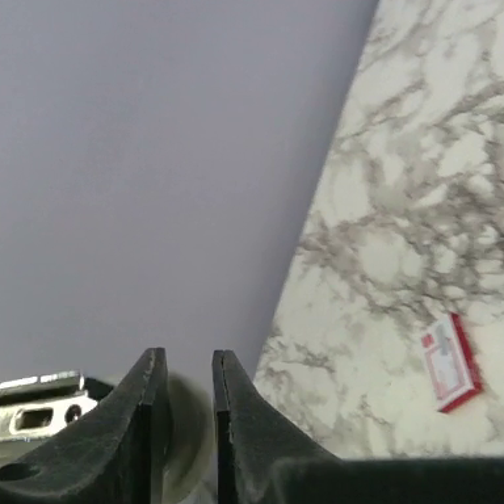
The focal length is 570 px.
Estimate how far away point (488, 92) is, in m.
0.488
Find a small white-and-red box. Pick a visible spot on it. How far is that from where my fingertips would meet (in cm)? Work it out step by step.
Where the fingertips would meet: at (194, 360), depth ≈ 14.9 cm
Small white-and-red box: at (449, 356), depth ≈ 43.1 cm
Ahead = object depth - fingertip depth = 43.1 - 14.9 = 28.2 cm
Right of the fingertips ≈ 18.3 cm
Down from the fingertips ≈ 3.3 cm
Distance = √(ahead² + right² + down²) = √(28.2² + 18.3² + 3.3²) = 33.8 cm
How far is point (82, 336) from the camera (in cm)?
74.4
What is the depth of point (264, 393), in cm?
72.9
